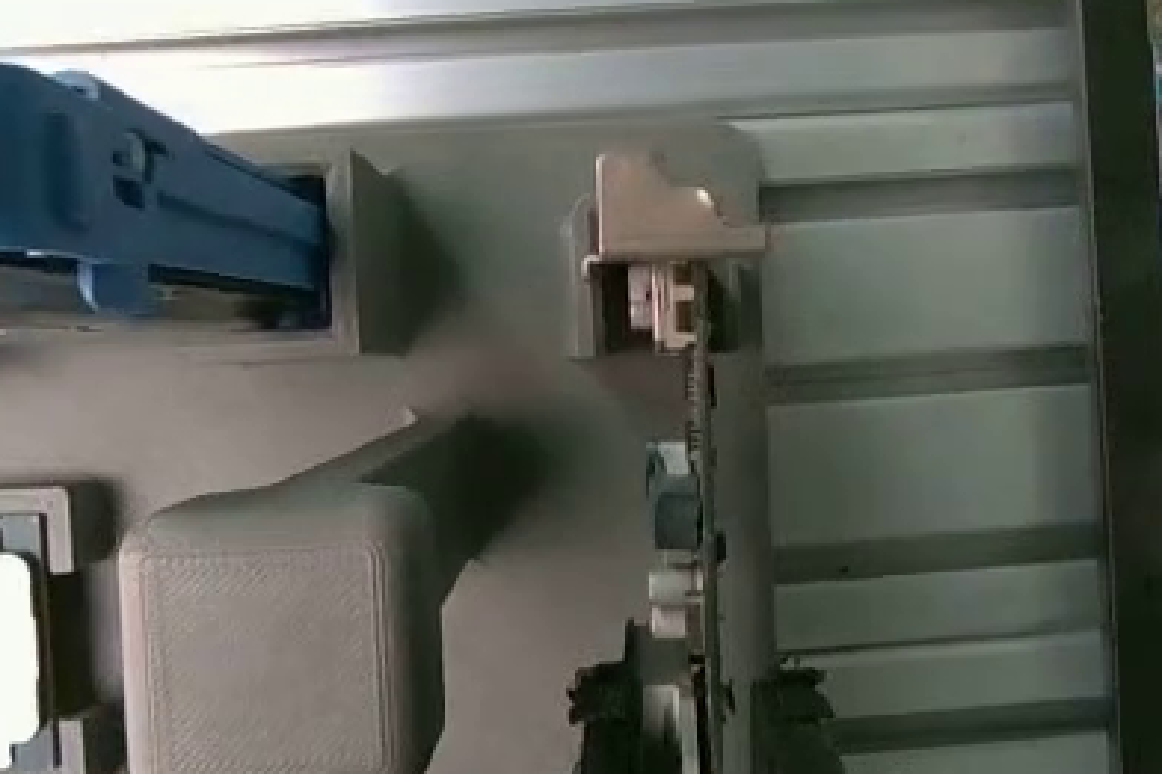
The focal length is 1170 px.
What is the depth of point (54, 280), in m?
0.12
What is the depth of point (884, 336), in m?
0.26
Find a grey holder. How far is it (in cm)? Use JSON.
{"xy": [280, 609], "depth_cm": 10.9}
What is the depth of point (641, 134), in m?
0.26
